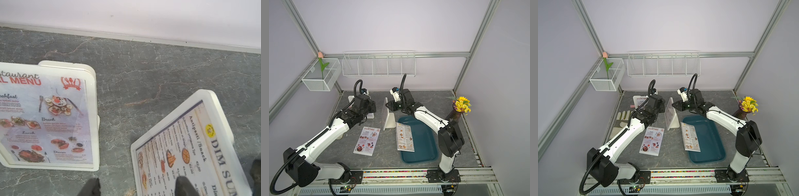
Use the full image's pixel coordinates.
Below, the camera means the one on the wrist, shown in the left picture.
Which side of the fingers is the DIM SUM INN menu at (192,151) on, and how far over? 6.1 cm to the right.
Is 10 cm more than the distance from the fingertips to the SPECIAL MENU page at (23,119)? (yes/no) no
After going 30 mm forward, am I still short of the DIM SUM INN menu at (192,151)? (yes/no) yes
